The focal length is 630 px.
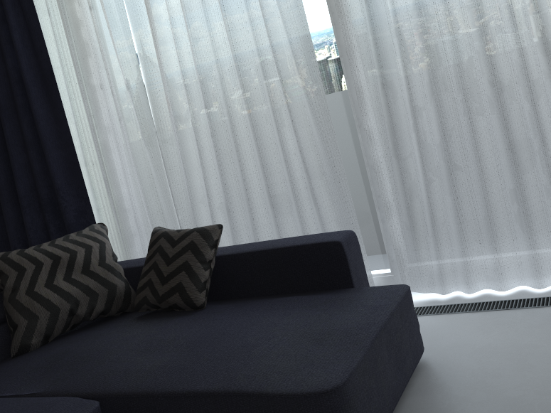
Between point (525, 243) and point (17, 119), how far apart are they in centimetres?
317

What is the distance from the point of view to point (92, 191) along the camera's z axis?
404 cm

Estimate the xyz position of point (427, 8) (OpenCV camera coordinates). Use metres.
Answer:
(0.70, -0.91, 2.79)

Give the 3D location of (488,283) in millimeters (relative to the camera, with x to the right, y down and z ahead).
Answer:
(1017, 367, 3021)

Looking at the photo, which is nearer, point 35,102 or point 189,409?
point 189,409

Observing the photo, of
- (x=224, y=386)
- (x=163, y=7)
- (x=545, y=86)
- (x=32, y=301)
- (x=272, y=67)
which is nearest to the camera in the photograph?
(x=224, y=386)

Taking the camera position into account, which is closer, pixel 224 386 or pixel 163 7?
pixel 224 386

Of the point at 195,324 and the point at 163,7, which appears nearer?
the point at 195,324

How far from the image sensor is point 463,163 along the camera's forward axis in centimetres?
292

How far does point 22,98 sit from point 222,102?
1446mm

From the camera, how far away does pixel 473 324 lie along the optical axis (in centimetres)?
272

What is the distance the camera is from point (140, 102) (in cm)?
373

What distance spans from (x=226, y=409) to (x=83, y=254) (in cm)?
135

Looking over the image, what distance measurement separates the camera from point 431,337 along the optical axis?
2708mm

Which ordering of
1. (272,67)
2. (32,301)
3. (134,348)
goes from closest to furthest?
(134,348)
(32,301)
(272,67)

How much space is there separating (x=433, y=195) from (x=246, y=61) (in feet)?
4.00

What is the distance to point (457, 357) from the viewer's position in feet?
8.11

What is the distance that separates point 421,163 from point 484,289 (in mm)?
690

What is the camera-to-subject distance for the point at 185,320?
8.74ft

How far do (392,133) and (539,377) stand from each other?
4.16ft

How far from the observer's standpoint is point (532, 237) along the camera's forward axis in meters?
2.82

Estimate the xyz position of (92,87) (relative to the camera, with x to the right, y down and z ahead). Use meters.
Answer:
(-1.13, -0.73, 3.87)

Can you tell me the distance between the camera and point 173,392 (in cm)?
208
